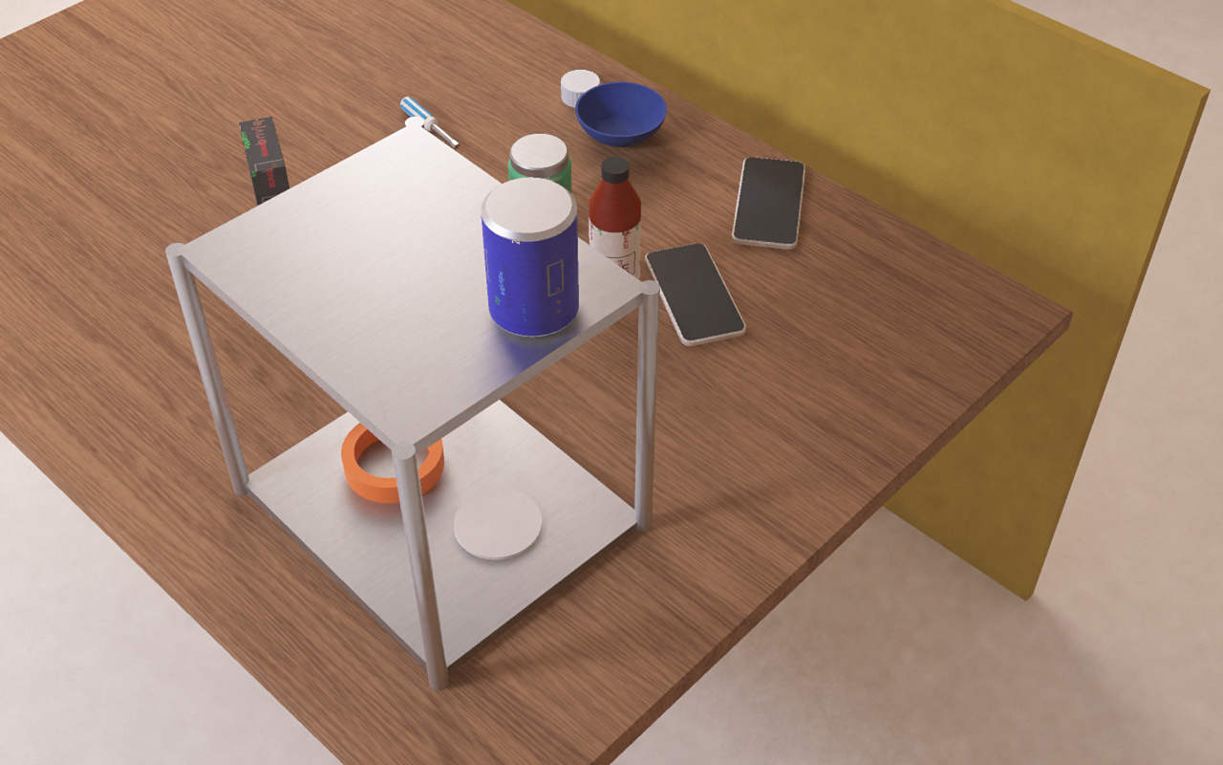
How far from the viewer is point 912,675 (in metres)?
2.17

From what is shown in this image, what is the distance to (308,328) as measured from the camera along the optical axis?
1.21 meters

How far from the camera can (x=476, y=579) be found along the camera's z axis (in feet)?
4.63

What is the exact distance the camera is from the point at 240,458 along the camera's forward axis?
1.46 m

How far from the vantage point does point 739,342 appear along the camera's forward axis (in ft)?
5.41

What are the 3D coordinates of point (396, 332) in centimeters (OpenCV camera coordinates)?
(-17.4, -4.1, 120.4)

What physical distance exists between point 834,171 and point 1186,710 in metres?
0.92

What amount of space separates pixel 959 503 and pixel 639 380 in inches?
42.42

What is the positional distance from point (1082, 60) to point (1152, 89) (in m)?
0.09

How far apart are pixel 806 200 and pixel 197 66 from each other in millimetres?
844

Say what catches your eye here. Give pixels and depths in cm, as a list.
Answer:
- bowl [620,113]: 192.8 cm
- can [531,256]: 113.3 cm

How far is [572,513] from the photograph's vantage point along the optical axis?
1467 mm

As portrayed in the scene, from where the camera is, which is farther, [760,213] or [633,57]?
[633,57]

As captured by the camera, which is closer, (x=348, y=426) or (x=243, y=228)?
(x=243, y=228)

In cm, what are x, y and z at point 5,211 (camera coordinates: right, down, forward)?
(-73.3, -20.6, 180.2)

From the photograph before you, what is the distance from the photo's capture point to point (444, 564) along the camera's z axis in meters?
1.42

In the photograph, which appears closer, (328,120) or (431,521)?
(431,521)

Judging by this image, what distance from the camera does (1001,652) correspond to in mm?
2202
